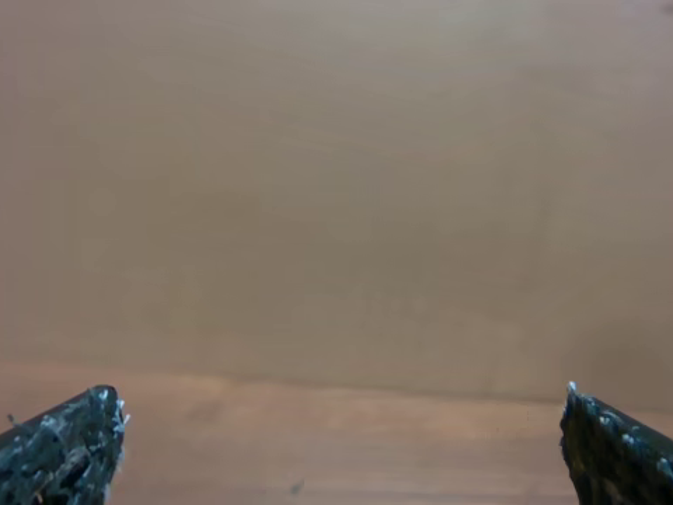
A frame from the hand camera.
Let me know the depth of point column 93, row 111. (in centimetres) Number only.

48.2

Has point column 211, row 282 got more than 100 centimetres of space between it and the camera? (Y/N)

N

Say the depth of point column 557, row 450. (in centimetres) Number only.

57.4

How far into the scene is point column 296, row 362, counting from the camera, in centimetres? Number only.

61.1

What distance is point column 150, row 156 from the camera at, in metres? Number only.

0.503

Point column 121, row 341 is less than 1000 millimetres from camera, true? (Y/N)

Y

